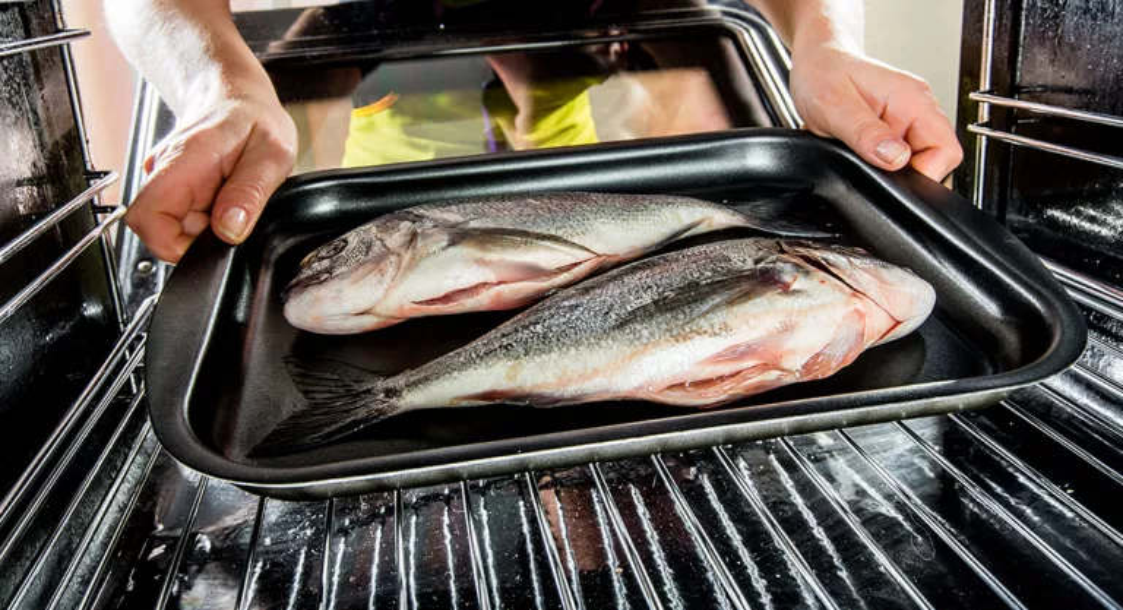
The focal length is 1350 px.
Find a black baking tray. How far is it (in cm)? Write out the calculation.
Position in the image: (452, 443)
Edges: (145, 370), (1052, 283)
Size in pixels = sqrt((1052 - 145)^2 + (370 - 283)^2) = 911 px
Actual size: about 40.0 cm
Depth = focal length * actual size / size in pixels = 1350 * 40.0 / 911 = 59.3 cm
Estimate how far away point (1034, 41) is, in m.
0.702
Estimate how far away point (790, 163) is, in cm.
74.9
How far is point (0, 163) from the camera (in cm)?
58.5
